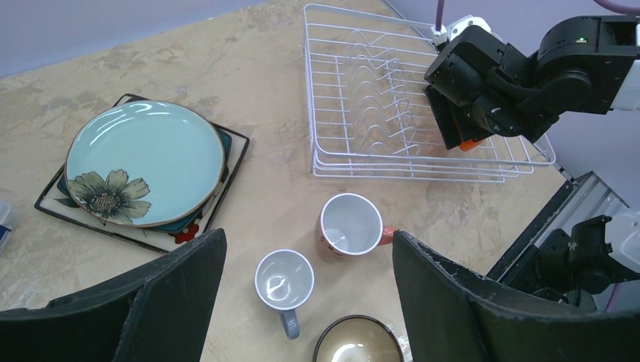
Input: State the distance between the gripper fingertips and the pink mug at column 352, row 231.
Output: 34.2cm from the fingertips.
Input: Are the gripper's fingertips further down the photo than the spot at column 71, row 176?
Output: Yes.
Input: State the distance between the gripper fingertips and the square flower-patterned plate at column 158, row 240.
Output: 34.9cm from the fingertips.
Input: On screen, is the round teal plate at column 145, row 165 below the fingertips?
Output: No.
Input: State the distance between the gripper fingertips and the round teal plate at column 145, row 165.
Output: 39.3cm from the fingertips.
